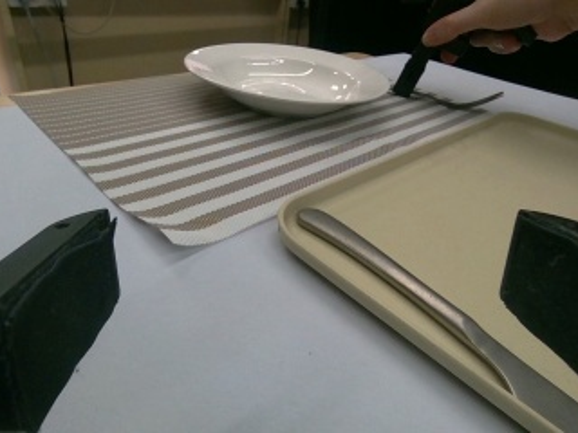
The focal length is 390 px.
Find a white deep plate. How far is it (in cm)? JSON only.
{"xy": [295, 82], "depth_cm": 46.6}
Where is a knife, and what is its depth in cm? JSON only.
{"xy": [526, 383], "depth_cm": 15.3}
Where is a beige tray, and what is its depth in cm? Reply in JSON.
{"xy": [430, 202], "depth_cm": 27.2}
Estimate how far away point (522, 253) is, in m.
0.088
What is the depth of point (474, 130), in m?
0.390
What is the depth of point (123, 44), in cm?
147.4
